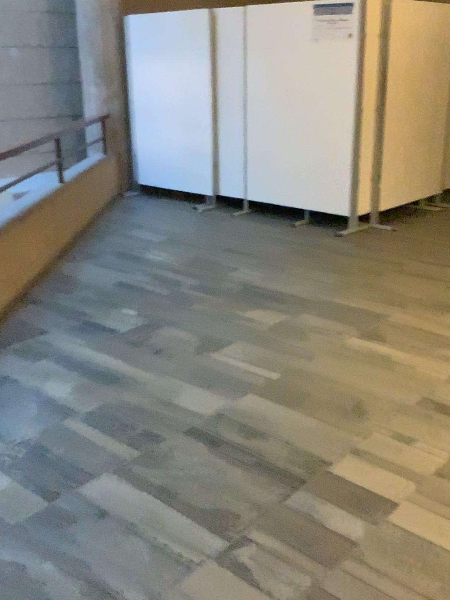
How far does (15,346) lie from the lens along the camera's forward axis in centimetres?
367

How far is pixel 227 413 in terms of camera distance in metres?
2.95

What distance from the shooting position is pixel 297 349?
3577 mm

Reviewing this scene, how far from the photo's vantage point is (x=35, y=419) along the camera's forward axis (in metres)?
2.93

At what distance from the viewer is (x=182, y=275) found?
475 cm

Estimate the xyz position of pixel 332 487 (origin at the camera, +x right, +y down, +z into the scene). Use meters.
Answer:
(0.38, 0.66, 2.45)

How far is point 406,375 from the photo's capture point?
10.7ft

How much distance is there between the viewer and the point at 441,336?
370 cm

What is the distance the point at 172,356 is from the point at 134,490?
45.3 inches

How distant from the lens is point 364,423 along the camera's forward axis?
9.39 ft

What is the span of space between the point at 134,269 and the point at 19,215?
88 cm

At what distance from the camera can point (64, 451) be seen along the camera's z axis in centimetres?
269

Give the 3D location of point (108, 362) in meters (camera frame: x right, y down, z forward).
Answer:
(-0.58, 0.31, 3.47)

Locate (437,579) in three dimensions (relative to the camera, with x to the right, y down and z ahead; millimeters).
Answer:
(621, 813, 2036)

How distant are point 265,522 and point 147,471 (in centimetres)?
51
